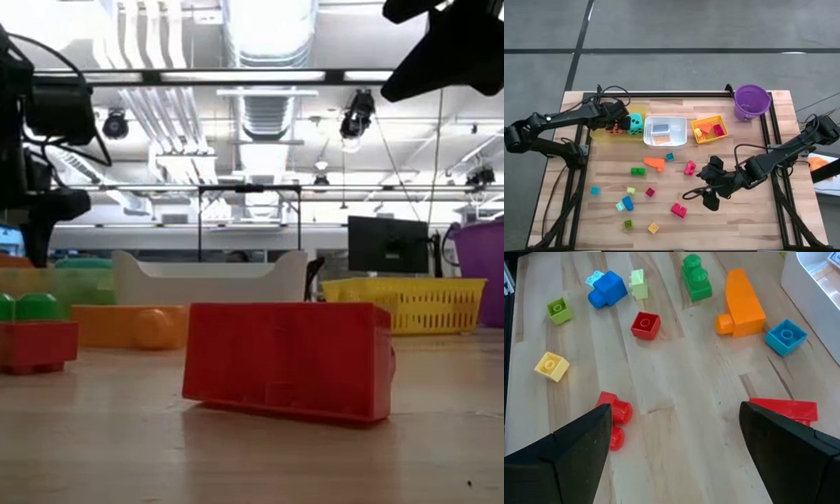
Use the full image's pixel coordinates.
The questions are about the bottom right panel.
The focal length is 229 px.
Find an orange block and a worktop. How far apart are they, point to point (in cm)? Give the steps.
Orange block: pixel (743, 301), depth ≈ 29.4 cm
Worktop: pixel (682, 371), depth ≈ 30.0 cm
Offset in the image plane ≈ 12.0 cm
Depth offset = 30.0 - 29.4 = 0.6 cm
Straight-line distance = √(offset in the image plane² + depth offset²) = √(12.0² + 0.6²) = 12.0 cm
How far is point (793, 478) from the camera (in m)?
0.07
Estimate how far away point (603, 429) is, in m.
0.09
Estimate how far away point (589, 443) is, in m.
0.08
